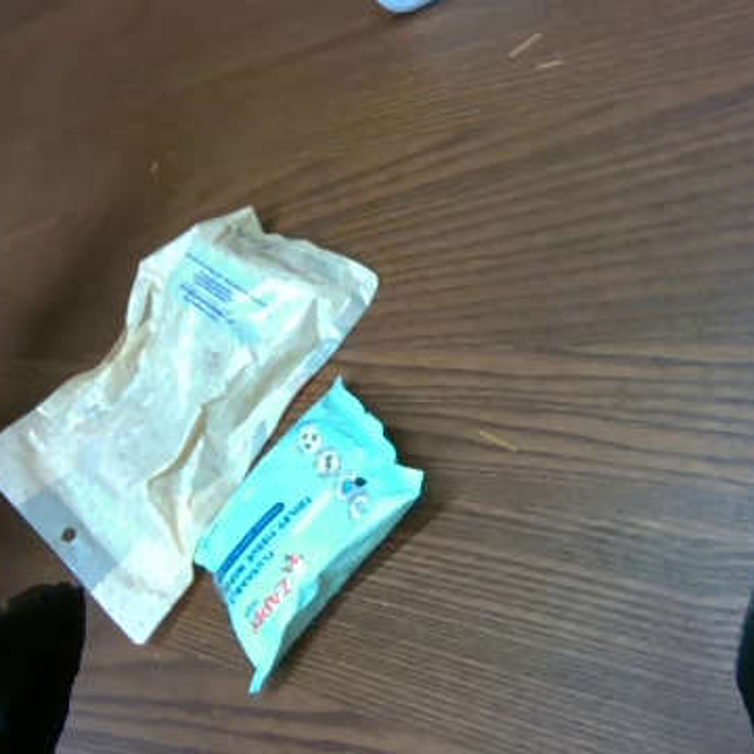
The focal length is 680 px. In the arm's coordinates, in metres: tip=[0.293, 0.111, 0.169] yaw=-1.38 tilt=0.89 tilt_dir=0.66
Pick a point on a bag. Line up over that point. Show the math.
Bag: pixel (321, 501)
Spot straight below the gripper: (652, 616)
Gap right in the image ≈ -0.131 m
Gap up in the image ≈ 0.047 m
Image right, in the arm's axes = (cos(yaw), sin(yaw)) = (cos(-1.38), sin(-1.38)) = (0.190, -0.982)
Image up, in the arm's axes = (-sin(yaw), cos(yaw)) = (0.982, 0.190)
Move = gap right · image right + gap up · image up = -0.131 · (0.190, -0.982) + 0.047 · (0.982, 0.190) = (0.021, 0.138) m
Target = tip + move = (0.293, 0.111) + (0.021, 0.138) = (0.314, 0.249) m
Distance to move = √(0.021² + 0.138²) = 0.140 m
Lined up already (within 0.02 m)? 0.140 ≥ 0.02, so no
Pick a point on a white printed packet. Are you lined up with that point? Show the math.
White printed packet: pixel (116, 468)
Spot straight below the gripper: (652, 616)
Gap right in the image ≈ -0.280 m
Gap up in the image ≈ 0.076 m
Image right, in the arm's axes = (cos(yaw), sin(yaw)) = (cos(-1.38), sin(-1.38)) = (0.190, -0.982)
Image up, in the arm's axes = (-sin(yaw), cos(yaw)) = (0.982, 0.190)
Move = gap right · image right + gap up · image up = -0.280 · (0.190, -0.982) + 0.076 · (0.982, 0.190) = (0.021, 0.289) m
Target = tip + move = (0.293, 0.111) + (0.021, 0.289) = (0.314, 0.400) m
Distance to move = √(0.021² + 0.289²) = 0.290 m
Lined up (within 0.02 m)? 0.290 ≥ 0.02, so no
